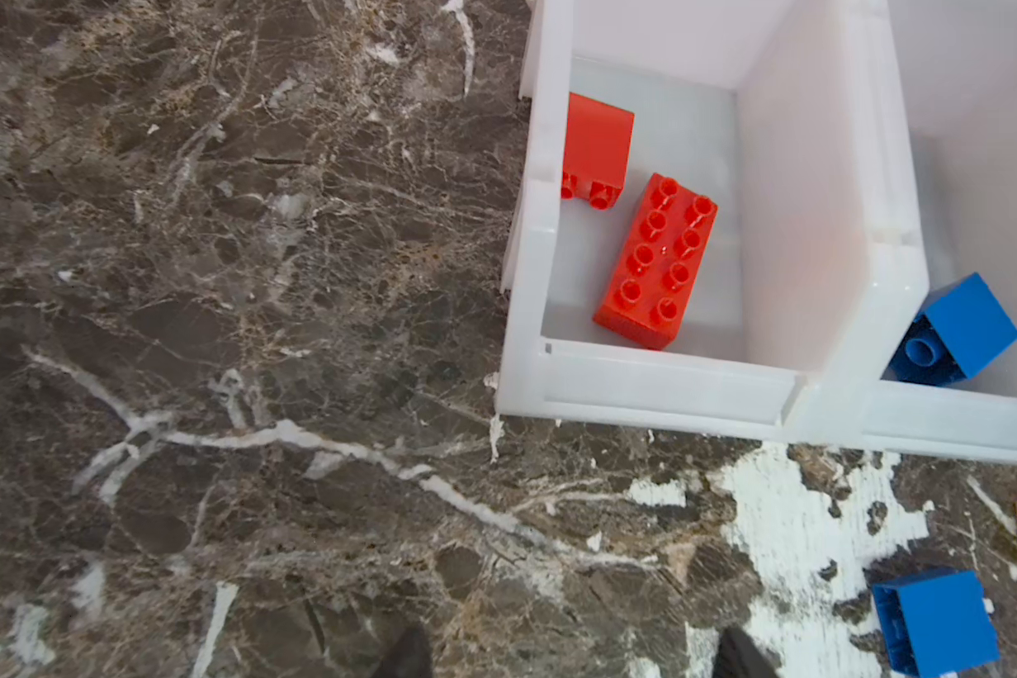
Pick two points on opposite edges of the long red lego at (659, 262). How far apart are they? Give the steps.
Real span ≈ 3.1 cm
Endpoints: (622, 248), (695, 277)
Span in the image = √((695 - 622)² + (277 - 248)²) = 79 px
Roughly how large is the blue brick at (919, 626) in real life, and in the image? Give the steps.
Real span ≈ 4.1 cm
Endpoints: (884, 636), (985, 609)
Span in the image = √((985 - 884)² + (636 - 609)²) = 105 px
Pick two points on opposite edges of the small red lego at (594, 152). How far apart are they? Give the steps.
Real span ≈ 4.1 cm
Endpoints: (588, 201), (602, 103)
Span in the image = √((602 - 588)² + (201 - 103)²) = 99 px
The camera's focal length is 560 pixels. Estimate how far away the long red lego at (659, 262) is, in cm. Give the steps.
Depth = focal length × real span / span in the image = 560 × 3.1 / 79 = 22.0 cm
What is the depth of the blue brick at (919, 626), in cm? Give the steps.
Depth = focal length × real span / span in the image = 560 × 4.1 / 105 = 21.9 cm
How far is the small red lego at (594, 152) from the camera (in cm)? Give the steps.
Depth = focal length × real span / span in the image = 560 × 4.1 / 99 = 23.2 cm
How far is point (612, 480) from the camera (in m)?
0.221
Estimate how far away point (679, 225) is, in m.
0.237
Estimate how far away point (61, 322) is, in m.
0.193
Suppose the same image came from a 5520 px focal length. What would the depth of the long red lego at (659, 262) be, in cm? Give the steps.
Depth = focal length × real span / span in the image = 5520 × 3.1 / 79 = 216.6 cm
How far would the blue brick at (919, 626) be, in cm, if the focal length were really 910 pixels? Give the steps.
Depth = focal length × real span / span in the image = 910 × 4.1 / 105 = 35.5 cm
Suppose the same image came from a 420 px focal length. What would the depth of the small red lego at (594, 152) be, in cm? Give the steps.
Depth = focal length × real span / span in the image = 420 × 4.1 / 99 = 17.4 cm
